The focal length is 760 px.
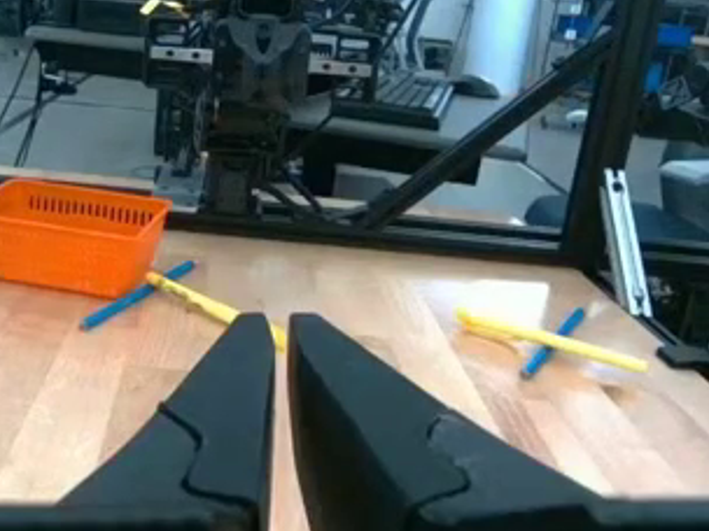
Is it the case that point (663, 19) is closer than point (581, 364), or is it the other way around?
point (581, 364)

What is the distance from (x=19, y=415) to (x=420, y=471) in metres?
0.40

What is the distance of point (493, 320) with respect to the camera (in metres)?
0.63

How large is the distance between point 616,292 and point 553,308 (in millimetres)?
86

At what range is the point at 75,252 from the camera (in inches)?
22.19

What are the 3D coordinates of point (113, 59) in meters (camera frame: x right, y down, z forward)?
(-0.375, -0.322, 1.119)

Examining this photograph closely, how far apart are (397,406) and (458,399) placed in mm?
455

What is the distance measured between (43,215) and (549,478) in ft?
2.20

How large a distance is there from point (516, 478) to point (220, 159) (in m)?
0.72

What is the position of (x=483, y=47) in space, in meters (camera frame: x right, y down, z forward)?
(0.816, -1.419, 5.048)

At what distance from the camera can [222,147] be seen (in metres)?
0.75

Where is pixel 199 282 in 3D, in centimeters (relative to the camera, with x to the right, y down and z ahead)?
(-13.3, 1.5, 63.6)

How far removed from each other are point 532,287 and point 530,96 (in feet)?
0.60

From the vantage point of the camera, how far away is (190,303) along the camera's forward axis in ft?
1.94

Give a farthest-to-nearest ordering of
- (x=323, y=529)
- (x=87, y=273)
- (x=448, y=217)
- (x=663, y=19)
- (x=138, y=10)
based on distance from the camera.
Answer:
(x=138, y=10) → (x=448, y=217) → (x=663, y=19) → (x=87, y=273) → (x=323, y=529)

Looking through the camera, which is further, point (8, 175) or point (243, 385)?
point (8, 175)

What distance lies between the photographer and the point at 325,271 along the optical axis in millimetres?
708

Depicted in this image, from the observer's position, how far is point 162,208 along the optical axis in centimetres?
64.1

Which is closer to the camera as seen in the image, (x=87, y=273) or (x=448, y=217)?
(x=87, y=273)

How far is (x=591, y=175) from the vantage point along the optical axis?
79.5 cm

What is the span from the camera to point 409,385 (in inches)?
3.32

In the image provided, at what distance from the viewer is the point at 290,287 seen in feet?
2.16

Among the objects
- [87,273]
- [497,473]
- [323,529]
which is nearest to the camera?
[497,473]
